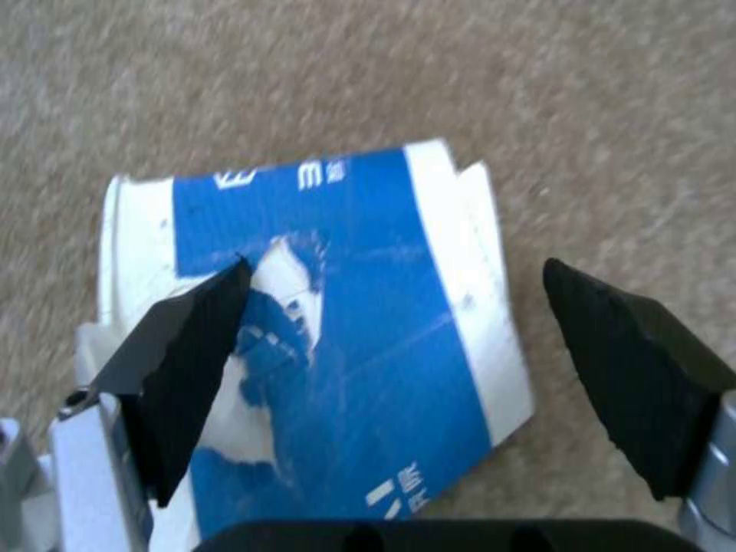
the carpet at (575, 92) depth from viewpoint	18.1 cm
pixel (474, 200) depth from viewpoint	16.1 cm
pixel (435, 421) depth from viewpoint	13.8 cm
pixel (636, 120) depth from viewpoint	17.6 cm
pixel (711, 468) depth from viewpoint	7.1 cm
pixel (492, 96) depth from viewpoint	18.3 cm
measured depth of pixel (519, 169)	17.5 cm
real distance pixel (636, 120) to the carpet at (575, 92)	3.0 cm
